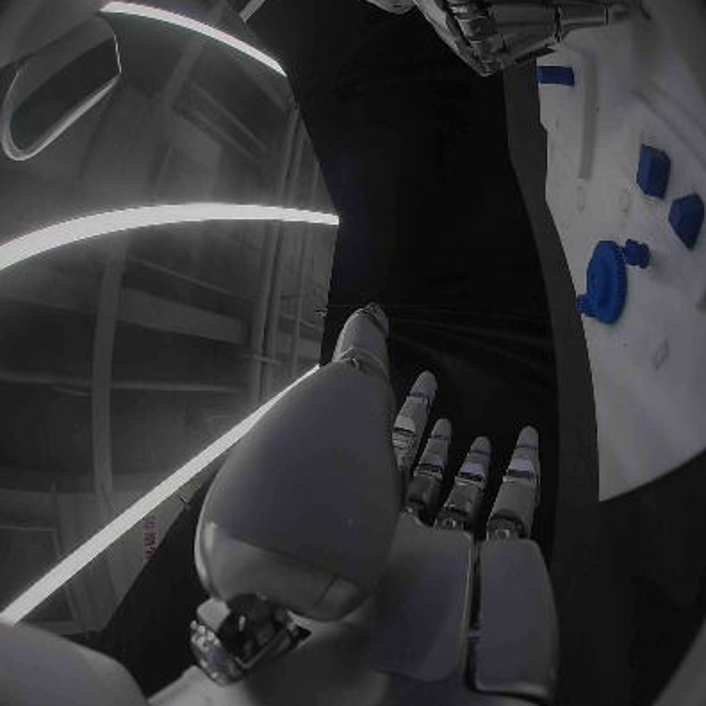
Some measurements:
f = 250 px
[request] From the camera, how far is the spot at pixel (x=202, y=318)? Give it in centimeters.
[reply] 184.5 centimeters
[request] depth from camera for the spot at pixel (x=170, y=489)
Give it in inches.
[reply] 44.3 inches
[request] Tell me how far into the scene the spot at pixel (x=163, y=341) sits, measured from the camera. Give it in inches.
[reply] 67.8 inches
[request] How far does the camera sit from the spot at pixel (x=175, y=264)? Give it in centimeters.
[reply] 177.6 centimeters
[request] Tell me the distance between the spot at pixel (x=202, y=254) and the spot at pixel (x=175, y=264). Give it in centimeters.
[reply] 26.7 centimeters
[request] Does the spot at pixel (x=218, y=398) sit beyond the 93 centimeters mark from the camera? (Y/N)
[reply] Y
